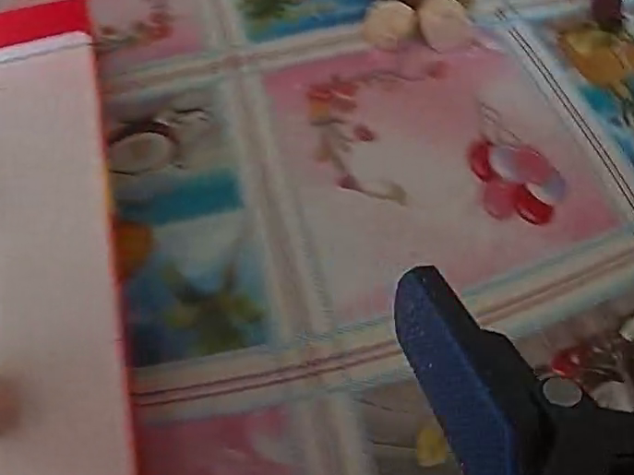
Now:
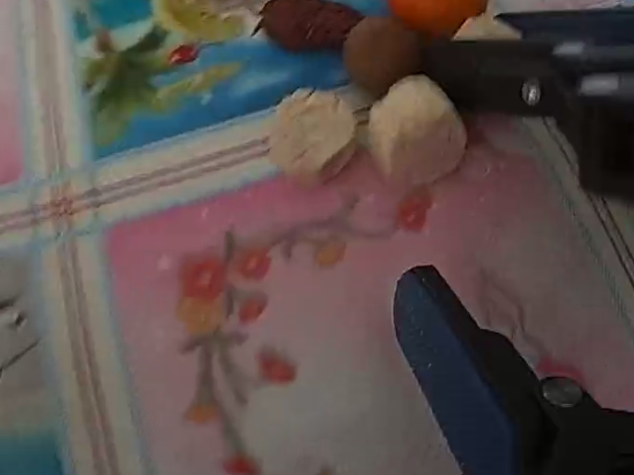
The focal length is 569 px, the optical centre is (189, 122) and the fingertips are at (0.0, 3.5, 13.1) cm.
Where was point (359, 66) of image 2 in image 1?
out of view
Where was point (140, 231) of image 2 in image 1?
[282, 73]
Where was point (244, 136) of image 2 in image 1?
[341, 31]
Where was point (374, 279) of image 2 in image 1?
[417, 99]
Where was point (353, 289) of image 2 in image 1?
[406, 102]
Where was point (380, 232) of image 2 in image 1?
[419, 78]
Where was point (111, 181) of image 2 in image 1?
[264, 51]
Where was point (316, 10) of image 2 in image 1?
out of view
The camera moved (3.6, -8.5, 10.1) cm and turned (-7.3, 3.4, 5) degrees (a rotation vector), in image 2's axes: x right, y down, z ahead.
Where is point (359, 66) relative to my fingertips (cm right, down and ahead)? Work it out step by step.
Match in image 1: out of view, so can't triangulate
Depth ≈ 14.6 cm
Right of the camera ≈ 4.5 cm
Down from the camera ≈ -1.5 cm
From the fingertips = (right, down, depth) − fingertips = (4.5, -1.5, 14.6) − (0.0, 3.5, 13.1) = (4.5, -5.0, 1.5) cm
Between the fingers? no
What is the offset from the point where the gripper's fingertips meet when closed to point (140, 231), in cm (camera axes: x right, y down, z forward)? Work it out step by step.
Match in image 1: (282, 73)
Lens distortion: small
Corrected for the turn = (282, 73) rotated by (7.3, -3.4, -5) degrees = (241, -7)
Disparity in y = -7 − 231 = -238 px
Pixels from centre = -7 − 122 = -129 px
Depth = (focal length × move down − pixels from centre × move ahead) / disparity = (569 × (-8.5) − (-129) × 10.1) / (-238) = (-4836.5 − (-1302.9)) / (-238) = -3533.6 / (-238) = 14.8 cm
Right of the camera = (x − centre x) × depth / focal length = (140 − 189) × 14.8 / 569 = -1.3 cm
Down from the camera = (y − centre y) × depth / focal length = (231 − 122) × 14.8 / 569 = 2.8 cm
From the fingertips = (right, down, depth) − fingertips = (-1.3, 2.8, 14.8) − (0.0, 3.5, 13.1) = (-1.3, -0.7, 1.7) cm
Between the fingers? no
